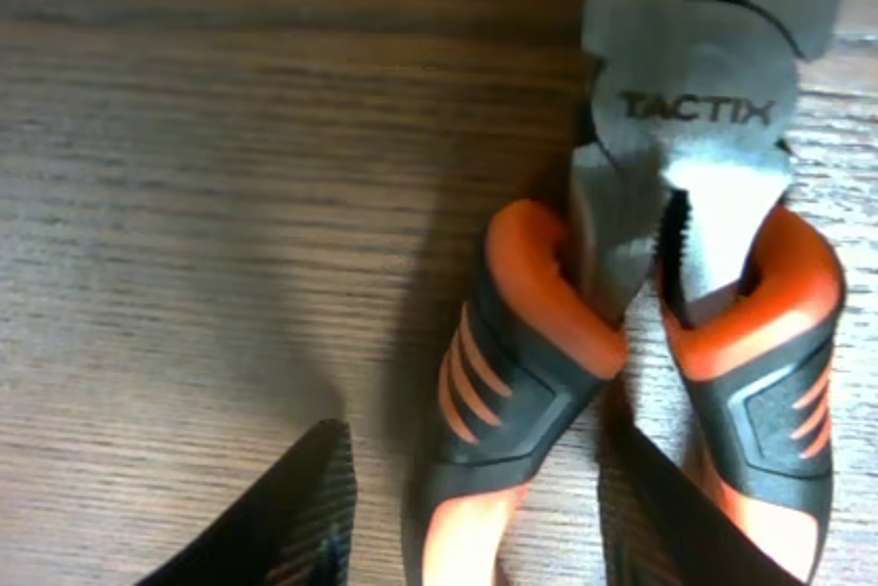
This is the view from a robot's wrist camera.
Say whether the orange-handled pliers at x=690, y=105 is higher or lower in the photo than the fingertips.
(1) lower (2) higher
2
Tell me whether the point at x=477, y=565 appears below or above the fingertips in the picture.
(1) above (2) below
2
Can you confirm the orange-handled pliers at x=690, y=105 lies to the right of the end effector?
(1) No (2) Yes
2
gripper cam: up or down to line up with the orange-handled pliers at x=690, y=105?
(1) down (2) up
2
